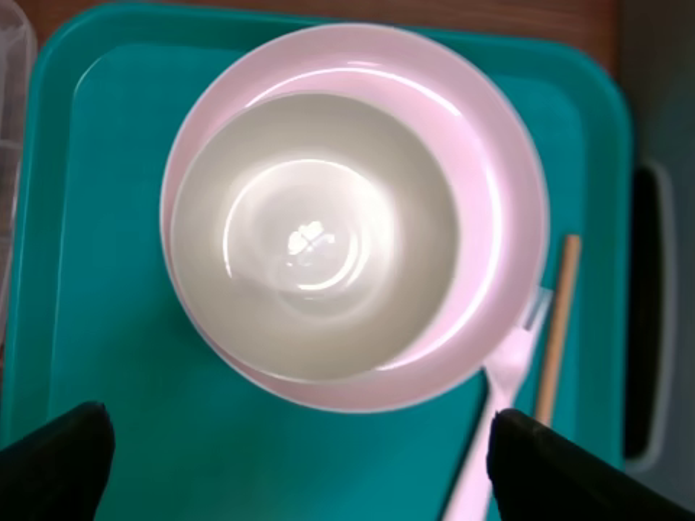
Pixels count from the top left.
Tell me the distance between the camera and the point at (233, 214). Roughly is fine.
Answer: The estimated depth of the point at (233, 214) from the camera is 9 in.
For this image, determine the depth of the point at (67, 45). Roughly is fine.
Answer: The depth at the point at (67, 45) is 8 in.
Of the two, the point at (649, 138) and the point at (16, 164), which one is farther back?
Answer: Between the point at (16, 164) and the point at (649, 138), the one that lies farther from the camera is the point at (649, 138).
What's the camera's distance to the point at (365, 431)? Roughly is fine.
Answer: The camera sees the point at (365, 431) at a depth of 10 in.
